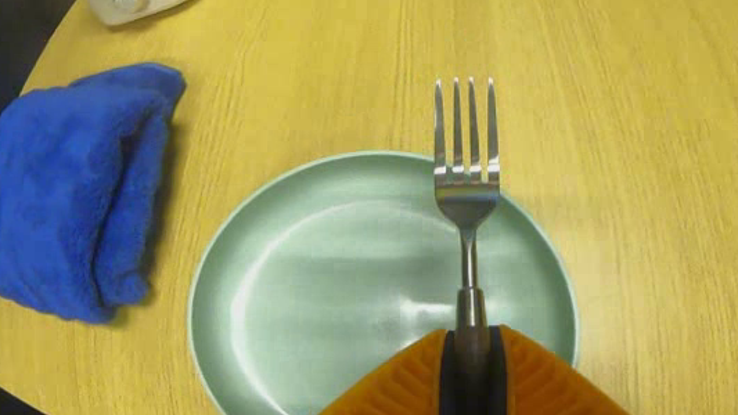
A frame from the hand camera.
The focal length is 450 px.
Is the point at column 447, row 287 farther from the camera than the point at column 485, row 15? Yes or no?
No
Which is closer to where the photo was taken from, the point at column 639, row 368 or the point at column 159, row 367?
The point at column 639, row 368
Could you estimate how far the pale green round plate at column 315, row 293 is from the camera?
Roughly 24.6 cm
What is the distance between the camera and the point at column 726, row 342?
Roughly 19.5 cm
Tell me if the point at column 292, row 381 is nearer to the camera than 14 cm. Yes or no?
No
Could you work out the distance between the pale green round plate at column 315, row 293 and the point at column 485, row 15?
Roughly 26.2 cm
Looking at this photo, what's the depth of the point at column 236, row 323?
Roughly 24.0 cm
